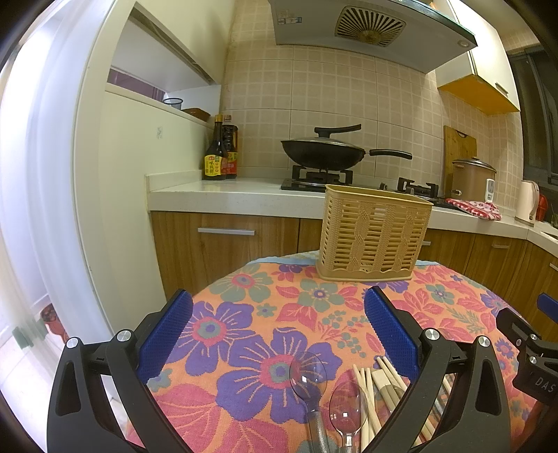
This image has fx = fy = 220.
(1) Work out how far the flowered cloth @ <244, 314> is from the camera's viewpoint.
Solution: 25.1 cm.
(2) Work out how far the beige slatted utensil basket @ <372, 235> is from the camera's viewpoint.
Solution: 31.0 cm.
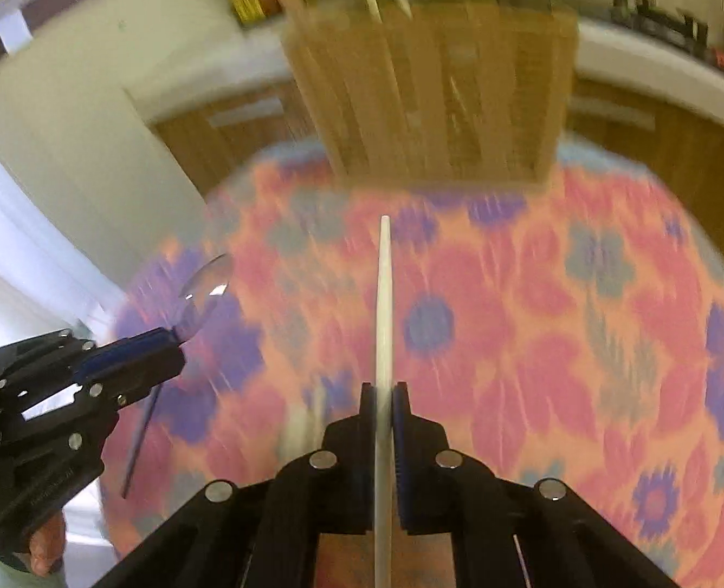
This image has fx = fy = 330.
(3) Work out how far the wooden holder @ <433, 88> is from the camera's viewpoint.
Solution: 17.5 cm.
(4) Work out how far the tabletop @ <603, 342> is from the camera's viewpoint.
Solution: 16.4 cm.
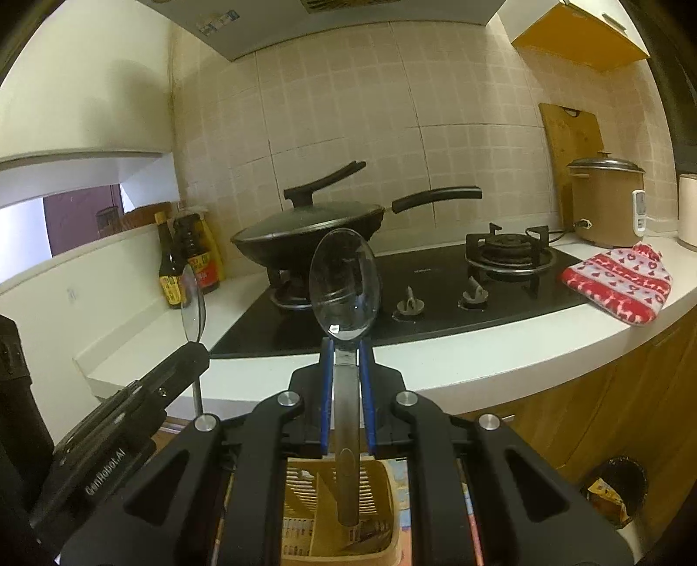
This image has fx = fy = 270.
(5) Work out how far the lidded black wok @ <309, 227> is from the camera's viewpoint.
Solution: 40.3 cm.
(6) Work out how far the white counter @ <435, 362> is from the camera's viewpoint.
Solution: 27.9 cm.
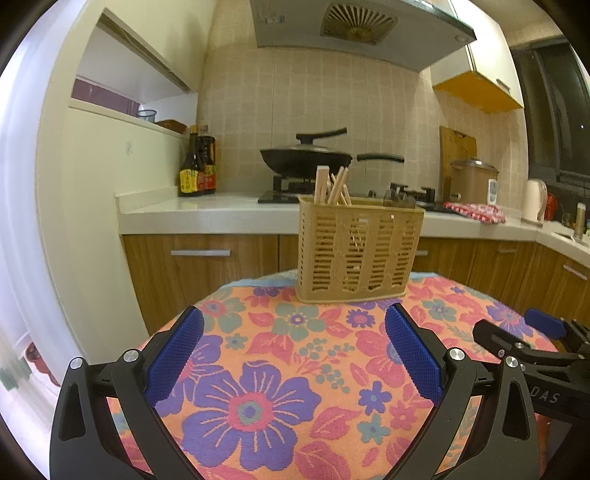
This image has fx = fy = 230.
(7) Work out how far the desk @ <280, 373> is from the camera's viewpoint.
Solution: 19.8 cm.
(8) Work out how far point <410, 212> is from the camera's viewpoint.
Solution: 29.2 cm.
